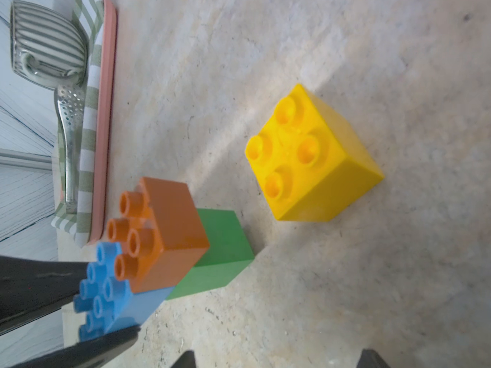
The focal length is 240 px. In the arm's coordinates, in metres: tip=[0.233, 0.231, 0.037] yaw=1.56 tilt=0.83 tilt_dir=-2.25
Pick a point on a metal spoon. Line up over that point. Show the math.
Metal spoon: at (69, 138)
Going straight down, the gripper lands at: (317, 333)
Offset right in the image ≈ -0.395 m
Offset up in the image ≈ 0.157 m
Image right, in the arm's axes = (cos(yaw), sin(yaw)) = (cos(1.56), sin(1.56)) = (0.011, 1.000)
Image up, in the arm's axes = (-sin(yaw), cos(yaw)) = (-1.000, 0.011)
Move = offset right · image right + offset up · image up = -0.395 · (0.011, 1.000) + 0.157 · (-1.000, 0.011) = (-0.161, -0.393) m
New position = tip + move = (0.233, 0.231) + (-0.161, -0.393) = (0.072, -0.162) m
Length of the move = √((-0.161)² + (-0.393)²) = 0.425 m
Lined up to begin with (within 0.02 m)? 0.425 ≥ 0.02, so no
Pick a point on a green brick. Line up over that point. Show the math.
Green brick: at (224, 246)
Going straight down, the gripper lands at: (317, 333)
Offset right in the image ≈ -0.040 m
Offset up in the image ≈ 0.037 m
Image right, in the arm's axes = (cos(yaw), sin(yaw)) = (cos(1.56), sin(1.56)) = (0.011, 1.000)
Image up, in the arm's axes = (-sin(yaw), cos(yaw)) = (-1.000, 0.011)
Move = offset right · image right + offset up · image up = -0.040 · (0.011, 1.000) + 0.037 · (-1.000, 0.011) = (-0.037, -0.040) m
New position = tip + move = (0.233, 0.231) + (-0.037, -0.040) = (0.196, 0.191) m
Length of the move = √((-0.037)² + (-0.040)²) = 0.054 m
Lined up to begin with (within 0.02 m)? 0.054 ≥ 0.02, so no
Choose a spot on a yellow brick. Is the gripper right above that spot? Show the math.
Yellow brick: at (314, 156)
Going straight down, the gripper lands at: (317, 333)
Offset right in the image ≈ 0.023 m
Offset up in the image ≈ 0.067 m
Image right, in the arm's axes = (cos(yaw), sin(yaw)) = (cos(1.56), sin(1.56)) = (0.011, 1.000)
Image up, in the arm's axes = (-sin(yaw), cos(yaw)) = (-1.000, 0.011)
Move = offset right · image right + offset up · image up = 0.023 · (0.011, 1.000) + 0.067 · (-1.000, 0.011) = (-0.067, 0.024) m
New position = tip + move = (0.233, 0.231) + (-0.067, 0.024) = (0.166, 0.255) m
Length of the move = √((-0.067)² + 0.024²) = 0.071 m
Lined up (within 0.02 m)? 0.071 ≥ 0.02, so no
